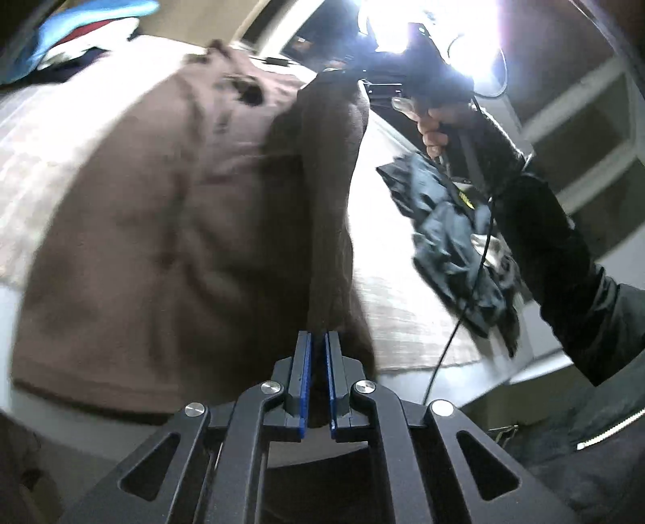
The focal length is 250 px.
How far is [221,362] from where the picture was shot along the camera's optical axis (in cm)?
12.6

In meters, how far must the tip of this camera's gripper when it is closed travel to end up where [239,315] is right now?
0.052

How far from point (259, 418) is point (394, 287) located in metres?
0.233

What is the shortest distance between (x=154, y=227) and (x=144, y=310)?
0.171ft

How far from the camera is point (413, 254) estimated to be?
33.9cm

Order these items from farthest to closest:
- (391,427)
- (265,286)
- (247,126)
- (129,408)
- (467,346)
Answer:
(467,346), (247,126), (265,286), (129,408), (391,427)

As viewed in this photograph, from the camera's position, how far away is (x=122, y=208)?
11.2 centimetres

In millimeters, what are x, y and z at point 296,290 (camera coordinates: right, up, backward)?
(-17, -12, -170)

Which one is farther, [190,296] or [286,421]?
[190,296]

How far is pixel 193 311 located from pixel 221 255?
4.1 cm

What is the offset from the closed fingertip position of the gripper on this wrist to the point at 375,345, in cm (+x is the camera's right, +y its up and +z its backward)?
(5.0, -3.1, -8.3)

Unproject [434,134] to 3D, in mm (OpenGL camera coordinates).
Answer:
(127, 153, -224)

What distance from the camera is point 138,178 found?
0.408 feet

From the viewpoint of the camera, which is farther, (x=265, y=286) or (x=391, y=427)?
(x=265, y=286)

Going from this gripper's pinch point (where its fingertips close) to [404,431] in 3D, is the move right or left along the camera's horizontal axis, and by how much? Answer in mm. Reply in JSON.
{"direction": "right", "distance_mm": 23}

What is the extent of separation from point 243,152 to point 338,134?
101 mm

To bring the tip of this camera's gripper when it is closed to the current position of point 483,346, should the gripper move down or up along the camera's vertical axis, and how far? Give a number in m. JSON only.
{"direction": "down", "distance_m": 0.113}

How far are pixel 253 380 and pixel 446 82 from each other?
33.4 centimetres

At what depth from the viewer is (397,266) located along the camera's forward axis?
0.970 feet

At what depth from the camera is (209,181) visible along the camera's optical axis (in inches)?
6.56

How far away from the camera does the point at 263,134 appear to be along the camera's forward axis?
224 millimetres

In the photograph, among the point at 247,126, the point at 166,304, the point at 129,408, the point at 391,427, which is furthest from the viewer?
the point at 247,126

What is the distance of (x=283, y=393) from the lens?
0.075 metres

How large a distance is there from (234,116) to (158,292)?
0.208m

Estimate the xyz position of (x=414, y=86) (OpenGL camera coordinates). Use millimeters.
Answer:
(106, 212, -209)

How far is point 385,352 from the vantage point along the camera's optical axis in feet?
0.717

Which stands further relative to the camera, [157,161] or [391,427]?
[157,161]
